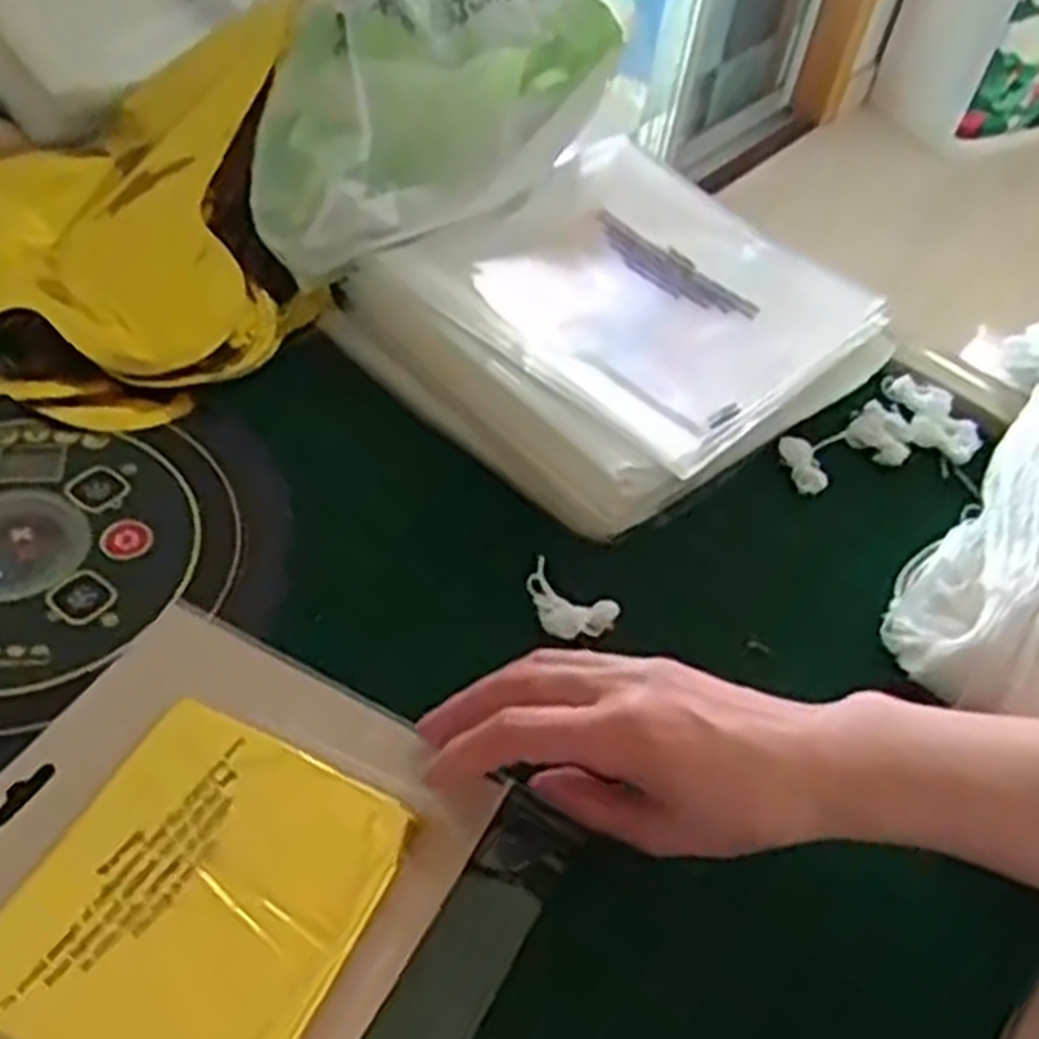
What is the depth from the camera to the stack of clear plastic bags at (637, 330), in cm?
58.5
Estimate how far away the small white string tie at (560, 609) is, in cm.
46.2
